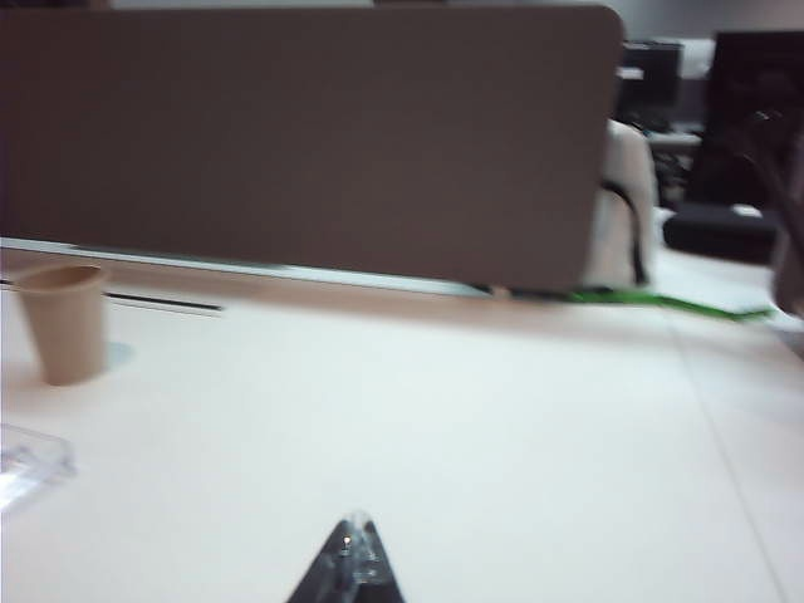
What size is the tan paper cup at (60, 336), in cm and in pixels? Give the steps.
Physical size ≈ 10.9 cm
Edge pixels: (60, 265), (60, 383)
Size in pixels = 383 − 265 = 118 px
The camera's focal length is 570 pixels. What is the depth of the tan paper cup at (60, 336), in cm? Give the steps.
Distance from the camera = focal length × physical size ÷ size in pixels = 570 × 10.9 ÷ 118 = 52.7 cm
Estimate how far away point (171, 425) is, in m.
0.453
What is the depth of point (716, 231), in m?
0.948
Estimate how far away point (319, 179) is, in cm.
72.5
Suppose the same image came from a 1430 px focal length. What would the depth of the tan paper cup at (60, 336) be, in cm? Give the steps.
Distance from the camera = focal length × physical size ÷ size in pixels = 1430 × 10.9 ÷ 118 = 132.1 cm
